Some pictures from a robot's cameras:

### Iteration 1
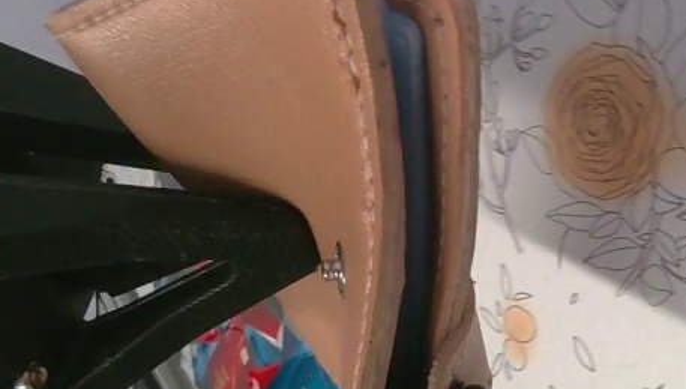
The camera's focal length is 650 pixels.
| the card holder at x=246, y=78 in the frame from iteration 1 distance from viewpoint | 9.0 cm |
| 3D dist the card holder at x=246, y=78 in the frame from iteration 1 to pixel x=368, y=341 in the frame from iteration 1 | 3.9 cm |

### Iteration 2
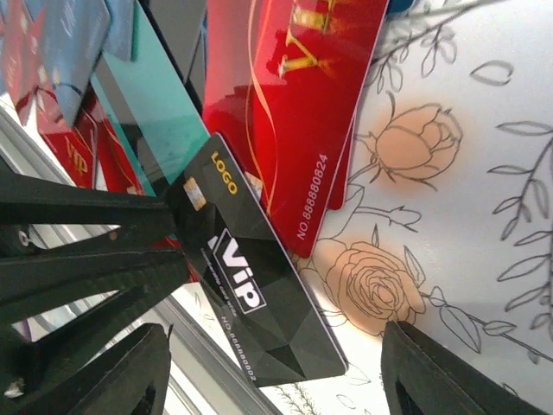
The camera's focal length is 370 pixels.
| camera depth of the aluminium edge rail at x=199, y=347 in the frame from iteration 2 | 16.9 cm |
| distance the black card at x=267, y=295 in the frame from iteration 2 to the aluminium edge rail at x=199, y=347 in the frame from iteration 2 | 6.4 cm |

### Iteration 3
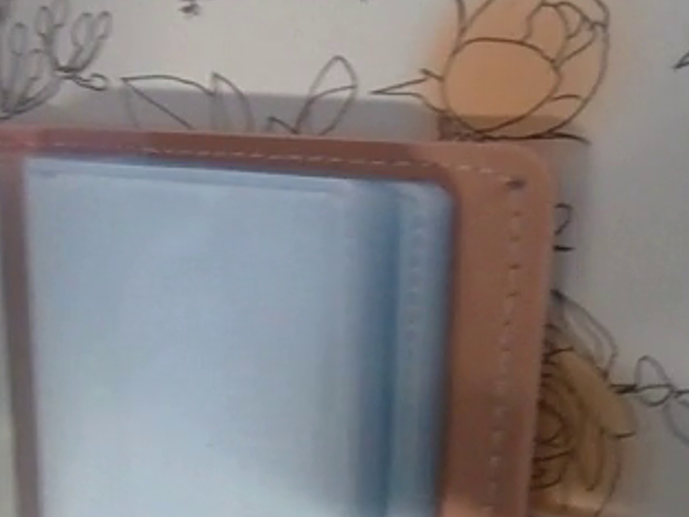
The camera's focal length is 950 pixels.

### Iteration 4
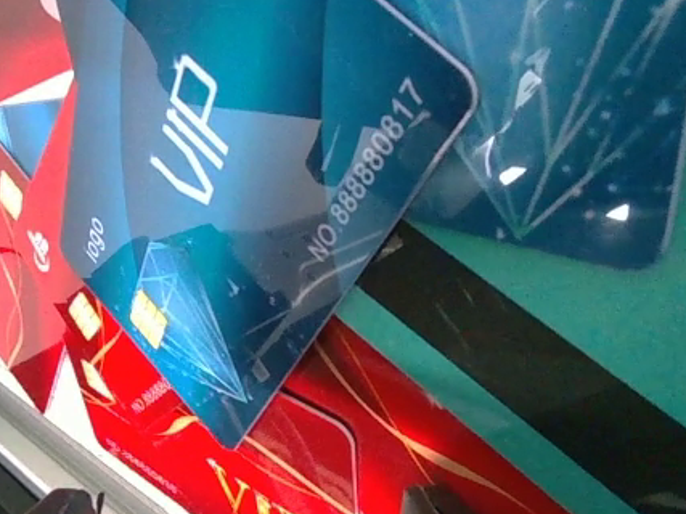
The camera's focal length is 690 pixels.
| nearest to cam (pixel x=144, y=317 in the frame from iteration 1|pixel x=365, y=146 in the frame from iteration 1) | pixel x=365, y=146 in the frame from iteration 1 |
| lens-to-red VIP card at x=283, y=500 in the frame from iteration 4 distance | 12.2 cm |
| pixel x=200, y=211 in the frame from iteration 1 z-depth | 11.9 cm |
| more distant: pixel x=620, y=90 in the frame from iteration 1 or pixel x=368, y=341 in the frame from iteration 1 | pixel x=620, y=90 in the frame from iteration 1 |
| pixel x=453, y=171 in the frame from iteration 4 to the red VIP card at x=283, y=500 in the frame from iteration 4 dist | 7.7 cm |
